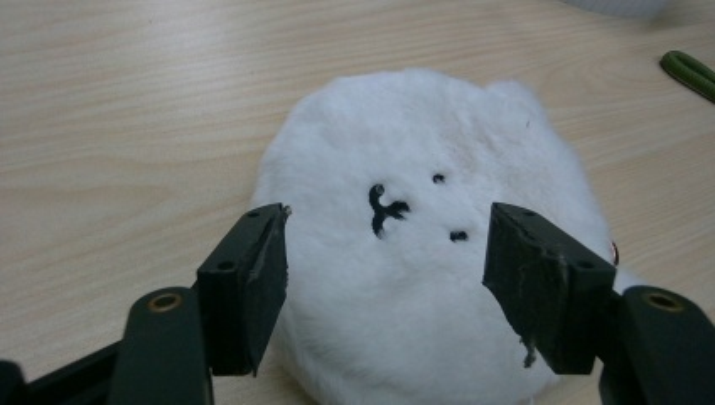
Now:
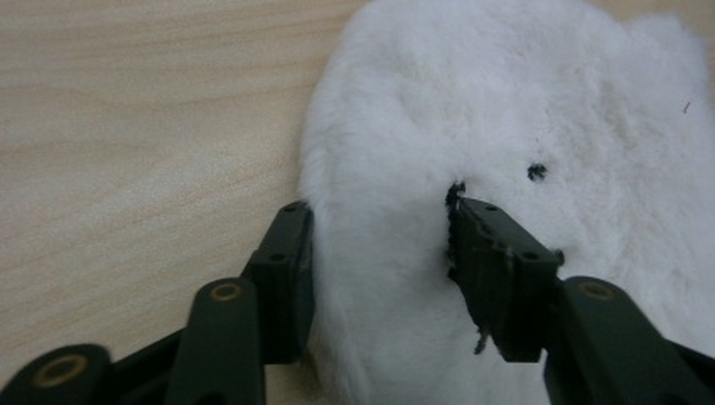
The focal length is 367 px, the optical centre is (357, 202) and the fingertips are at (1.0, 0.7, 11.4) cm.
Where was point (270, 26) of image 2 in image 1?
[252, 117]
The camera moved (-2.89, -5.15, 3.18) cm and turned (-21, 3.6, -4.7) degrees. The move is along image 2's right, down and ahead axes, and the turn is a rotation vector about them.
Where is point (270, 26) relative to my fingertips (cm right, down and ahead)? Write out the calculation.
Same point in image 1: (252, 117)
Lens distortion: small
Without the rotation = (252, 117) rotated by (21, -3.6, 4.7) degrees = (220, -62)
Parallax in y = -62 - 26 = -88 px
Pixels from centre = -62 - 202 = -264 px
Depth = (focal length × move down - pixels from centre × move ahead) / parallax = (367 × (-5.15) - (-264) × 3.18) / (-88) = (-1890.05 - (-839.52)) / (-88) = -1050.53 / (-88) = 11.9 cm
Right of the camera = (x - centre x) × depth / focal length = (270 - 357) × 11.9 / 367 = -2.8 cm
Down from the camera = (y - centre y) × depth / focal length = (26 - 202) × 11.9 / 367 = -5.7 cm
From the fingertips = (right, down, depth) - fingertips = (-2.8, -5.7, 11.9) - (1.0, 0.7, 11.4) = (-3.8, -6.4, 0.5) cm
Between the fingers? no
